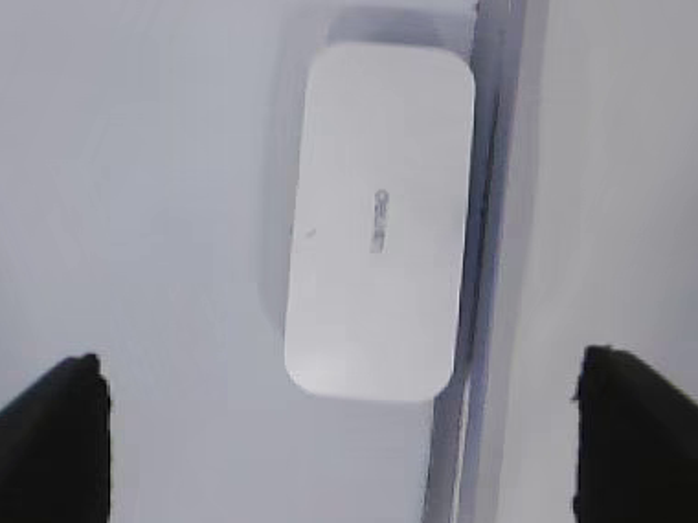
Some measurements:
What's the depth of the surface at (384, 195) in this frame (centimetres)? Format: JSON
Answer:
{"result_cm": 31.9}
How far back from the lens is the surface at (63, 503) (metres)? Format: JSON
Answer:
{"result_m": 0.102}
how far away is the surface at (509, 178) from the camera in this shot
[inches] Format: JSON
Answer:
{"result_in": 14.1}
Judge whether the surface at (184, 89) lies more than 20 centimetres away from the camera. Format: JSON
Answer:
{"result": true}
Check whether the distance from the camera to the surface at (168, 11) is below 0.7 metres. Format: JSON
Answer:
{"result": true}
